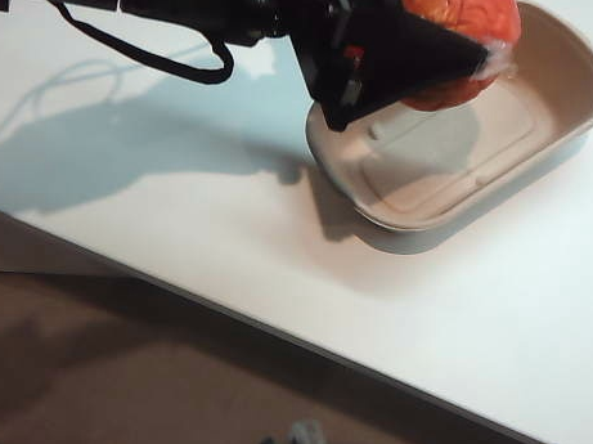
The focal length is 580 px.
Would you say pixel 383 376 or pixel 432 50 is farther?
pixel 383 376

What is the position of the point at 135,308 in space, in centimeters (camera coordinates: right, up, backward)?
(-31.0, -16.7, -116.4)

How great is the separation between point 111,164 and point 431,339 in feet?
0.77

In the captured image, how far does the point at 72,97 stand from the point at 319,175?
18.3 cm

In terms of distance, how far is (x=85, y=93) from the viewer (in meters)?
0.42

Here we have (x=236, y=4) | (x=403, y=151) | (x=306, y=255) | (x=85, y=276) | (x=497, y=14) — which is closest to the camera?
(x=236, y=4)

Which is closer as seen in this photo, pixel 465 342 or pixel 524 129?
pixel 465 342

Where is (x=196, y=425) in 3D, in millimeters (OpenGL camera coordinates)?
(-179, -365, -1071)

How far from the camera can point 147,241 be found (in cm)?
37.3

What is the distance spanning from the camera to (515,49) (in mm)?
392

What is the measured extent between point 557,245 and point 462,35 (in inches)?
6.60

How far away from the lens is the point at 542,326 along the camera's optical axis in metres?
0.34

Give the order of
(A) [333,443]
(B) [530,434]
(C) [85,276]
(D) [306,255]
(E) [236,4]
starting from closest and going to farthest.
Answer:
(E) [236,4] < (B) [530,434] < (D) [306,255] < (A) [333,443] < (C) [85,276]

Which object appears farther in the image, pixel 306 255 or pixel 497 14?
pixel 306 255

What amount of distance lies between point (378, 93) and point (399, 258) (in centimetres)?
13.7

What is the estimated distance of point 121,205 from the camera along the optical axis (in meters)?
0.38

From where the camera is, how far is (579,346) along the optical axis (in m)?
0.33

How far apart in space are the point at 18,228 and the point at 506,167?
12.55 inches

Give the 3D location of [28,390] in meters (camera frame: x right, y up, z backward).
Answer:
(-0.490, -0.310, -1.122)

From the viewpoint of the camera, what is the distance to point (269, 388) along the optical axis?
1084 mm

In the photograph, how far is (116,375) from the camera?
1118 millimetres

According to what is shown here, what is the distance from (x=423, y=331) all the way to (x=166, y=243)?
6.55 inches

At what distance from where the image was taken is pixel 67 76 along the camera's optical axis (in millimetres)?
429
